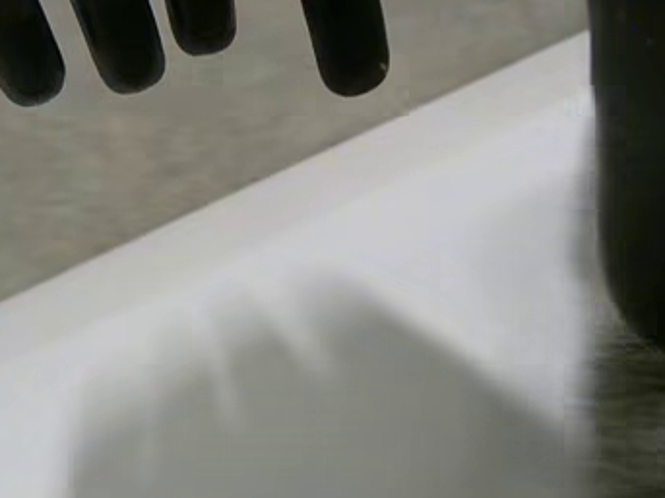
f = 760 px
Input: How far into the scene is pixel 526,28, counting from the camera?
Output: 518mm
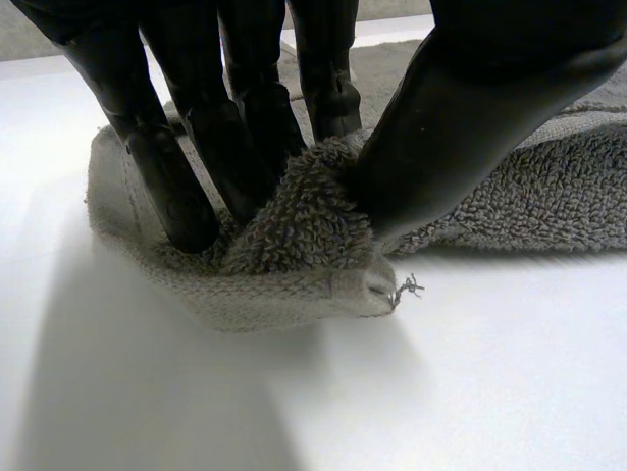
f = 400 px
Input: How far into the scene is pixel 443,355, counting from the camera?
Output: 126mm
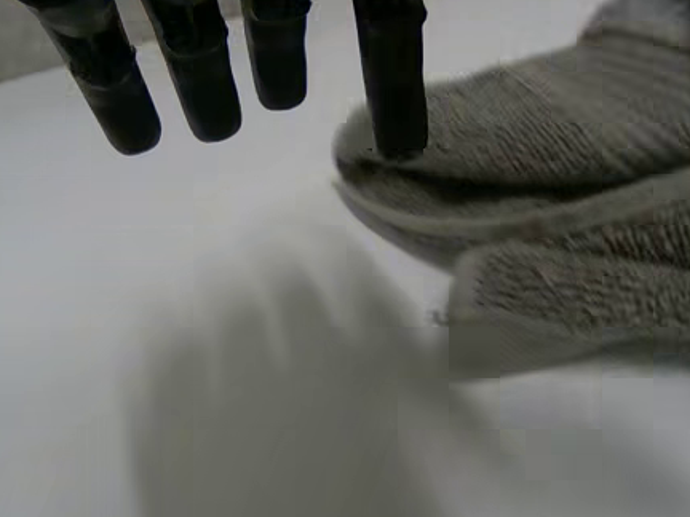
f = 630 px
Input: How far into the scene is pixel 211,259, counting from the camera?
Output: 268mm
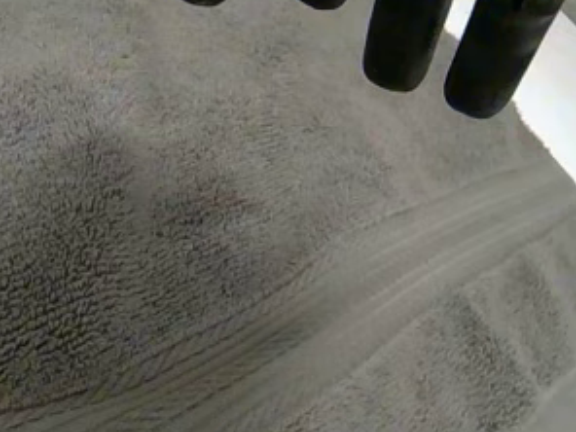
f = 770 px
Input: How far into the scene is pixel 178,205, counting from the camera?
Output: 237mm
